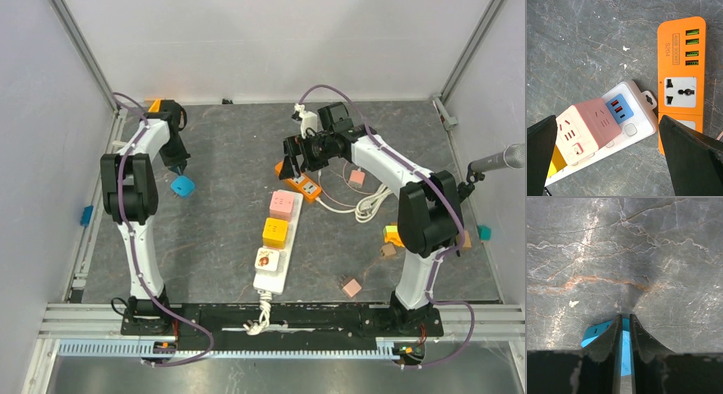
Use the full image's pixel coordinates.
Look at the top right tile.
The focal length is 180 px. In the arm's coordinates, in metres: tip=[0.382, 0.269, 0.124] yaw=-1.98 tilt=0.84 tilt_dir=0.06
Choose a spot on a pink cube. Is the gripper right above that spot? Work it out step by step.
Pink cube: at (586, 126)
Going straight down, the gripper lands at: (639, 101)
Error right in the image ≈ -0.041 m
Error up in the image ≈ -0.022 m
Image right, in the arm's axes = (cos(yaw), sin(yaw)) = (cos(-1.98), sin(-1.98)) = (-0.398, -0.917)
Image up, in the arm's axes = (-sin(yaw), cos(yaw)) = (0.917, -0.398)
Move = error right × image right + error up × image up = -0.041 × (-0.398, -0.917) + (-0.022) × (0.917, -0.398) = (-0.004, 0.046) m
New position = tip + move = (0.382, 0.269) + (-0.004, 0.046) = (0.378, 0.315) m
Distance to move = √((-0.004)² + 0.046²) = 0.046 m
Lined up (within 0.02 m)? 0.046 ≥ 0.02, so no
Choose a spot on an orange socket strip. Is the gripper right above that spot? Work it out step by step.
Orange socket strip: at (681, 77)
Going straight down, the gripper lands at: (639, 101)
Error right in the image ≈ 0.050 m
Error up in the image ≈ 0.031 m
Image right, in the arm's axes = (cos(yaw), sin(yaw)) = (cos(-1.98), sin(-1.98)) = (-0.398, -0.917)
Image up, in the arm's axes = (-sin(yaw), cos(yaw)) = (0.917, -0.398)
Move = error right × image right + error up × image up = 0.050 × (-0.398, -0.917) + 0.031 × (0.917, -0.398) = (0.009, -0.058) m
New position = tip + move = (0.382, 0.269) + (0.009, -0.058) = (0.391, 0.211) m
Distance to move = √(0.009² + (-0.058)²) = 0.059 m
Lined up (within 0.02 m)? 0.059 ≥ 0.02, so no
